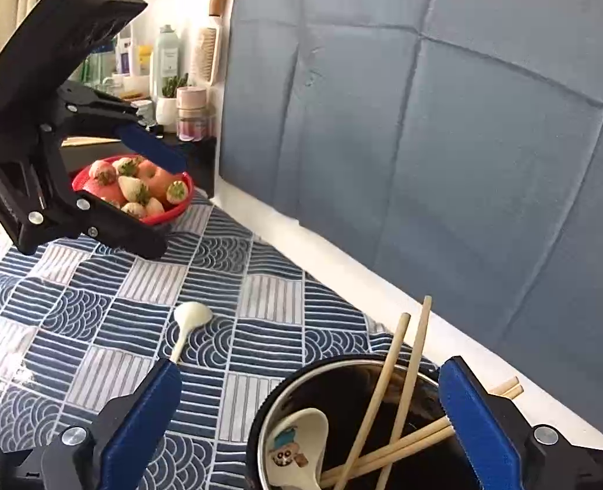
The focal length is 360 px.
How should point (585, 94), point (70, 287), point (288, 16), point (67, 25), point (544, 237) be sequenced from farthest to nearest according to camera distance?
point (288, 16) > point (70, 287) > point (544, 237) > point (585, 94) > point (67, 25)

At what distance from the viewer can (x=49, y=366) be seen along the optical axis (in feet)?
0.910

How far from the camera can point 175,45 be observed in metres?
0.649

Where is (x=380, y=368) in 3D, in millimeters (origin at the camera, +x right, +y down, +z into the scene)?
(37, 58, 159)

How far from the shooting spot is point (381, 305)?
17.11 inches

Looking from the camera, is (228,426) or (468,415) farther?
(228,426)

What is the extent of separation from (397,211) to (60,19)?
0.389m

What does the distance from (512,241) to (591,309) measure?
11.3cm

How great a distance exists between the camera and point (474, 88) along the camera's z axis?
30.4 centimetres

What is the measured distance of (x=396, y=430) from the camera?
154 mm

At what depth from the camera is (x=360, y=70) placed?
0.394 metres

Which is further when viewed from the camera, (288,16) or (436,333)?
(288,16)

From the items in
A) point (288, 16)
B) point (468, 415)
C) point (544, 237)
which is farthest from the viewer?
point (288, 16)

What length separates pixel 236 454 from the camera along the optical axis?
25.0cm

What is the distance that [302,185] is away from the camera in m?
0.531

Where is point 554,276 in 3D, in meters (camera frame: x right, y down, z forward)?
(0.255, 0.028, 0.295)

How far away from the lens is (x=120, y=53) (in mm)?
766

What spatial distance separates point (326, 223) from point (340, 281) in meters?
0.098

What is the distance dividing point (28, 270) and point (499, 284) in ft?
1.914

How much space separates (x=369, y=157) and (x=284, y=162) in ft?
0.531

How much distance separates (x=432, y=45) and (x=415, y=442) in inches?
14.25

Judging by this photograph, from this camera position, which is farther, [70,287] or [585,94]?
[70,287]

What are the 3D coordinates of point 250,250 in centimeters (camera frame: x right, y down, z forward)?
(-7.1, 0.7, 49.2)
